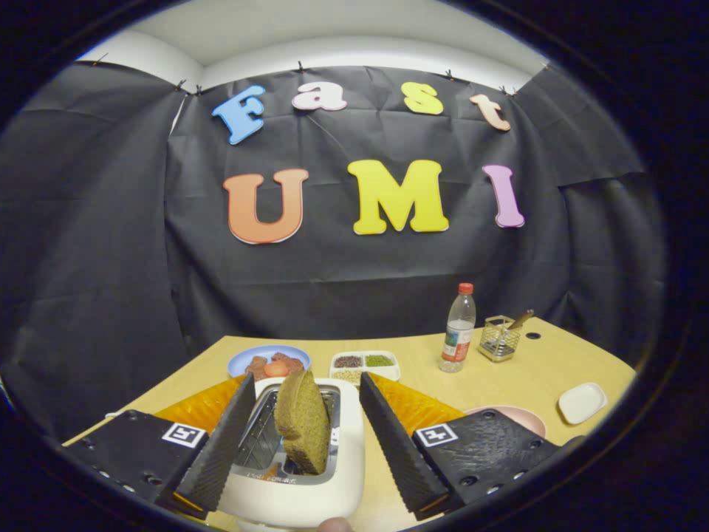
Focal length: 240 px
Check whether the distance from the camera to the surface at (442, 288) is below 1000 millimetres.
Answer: yes
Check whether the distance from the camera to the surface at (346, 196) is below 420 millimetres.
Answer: no
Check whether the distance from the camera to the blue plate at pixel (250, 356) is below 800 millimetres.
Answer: yes
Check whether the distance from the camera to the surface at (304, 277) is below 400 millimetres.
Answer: no
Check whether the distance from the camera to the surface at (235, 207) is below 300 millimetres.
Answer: no
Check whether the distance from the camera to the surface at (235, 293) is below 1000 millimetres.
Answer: yes
